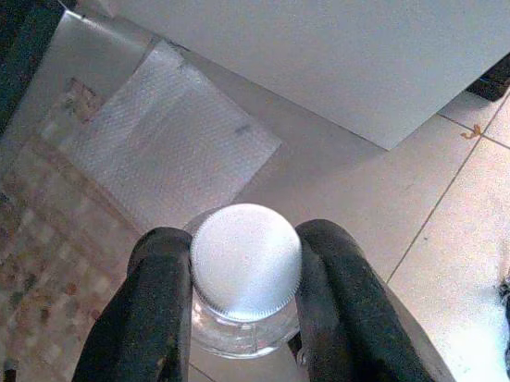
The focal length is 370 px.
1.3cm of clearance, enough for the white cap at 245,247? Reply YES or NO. NO
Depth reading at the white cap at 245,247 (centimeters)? 8.9cm
